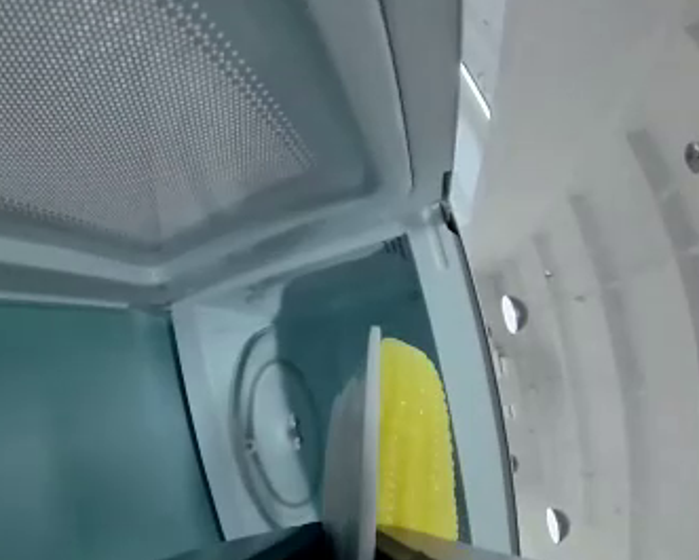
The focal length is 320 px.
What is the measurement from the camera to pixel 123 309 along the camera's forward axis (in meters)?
0.219

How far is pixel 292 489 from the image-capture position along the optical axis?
26.6 cm

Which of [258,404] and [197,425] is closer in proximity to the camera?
[197,425]

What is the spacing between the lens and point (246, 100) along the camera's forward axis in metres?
0.110

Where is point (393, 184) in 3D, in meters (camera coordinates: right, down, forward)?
(0.025, -0.054, 0.187)

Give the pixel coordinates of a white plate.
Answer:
(355, 442)

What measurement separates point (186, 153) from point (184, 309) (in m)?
0.163

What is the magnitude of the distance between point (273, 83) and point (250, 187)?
65 millimetres

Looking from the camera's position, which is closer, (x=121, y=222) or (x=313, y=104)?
(x=313, y=104)

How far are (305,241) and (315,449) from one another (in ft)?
0.822

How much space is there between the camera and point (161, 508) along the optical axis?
0.171 metres

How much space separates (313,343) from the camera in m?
0.404

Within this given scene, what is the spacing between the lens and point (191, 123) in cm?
11.2

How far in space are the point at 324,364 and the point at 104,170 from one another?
13.14 inches

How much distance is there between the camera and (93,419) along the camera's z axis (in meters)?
0.158

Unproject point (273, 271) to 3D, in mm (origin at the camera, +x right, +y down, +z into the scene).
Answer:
(-59, -8, 252)

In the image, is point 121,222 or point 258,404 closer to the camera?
point 121,222

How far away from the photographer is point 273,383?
31.0cm
